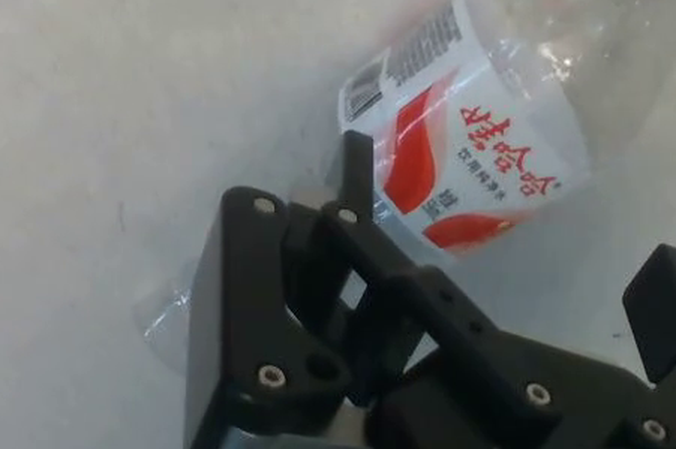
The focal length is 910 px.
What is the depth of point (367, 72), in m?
0.274
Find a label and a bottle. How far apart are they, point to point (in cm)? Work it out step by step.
Label: pixel (466, 169), depth ≈ 25.6 cm
Bottle: pixel (493, 111), depth ≈ 24.6 cm
Offset across the image ≈ 1.5 cm
Depth offset = 25.6 - 24.6 = 1.0 cm
Distance = sqrt(offset across the image^2 + depth offset^2) = sqrt(1.5^2 + 1.0^2) = 1.8 cm
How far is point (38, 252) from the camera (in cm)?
36.3
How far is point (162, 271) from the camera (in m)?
0.369
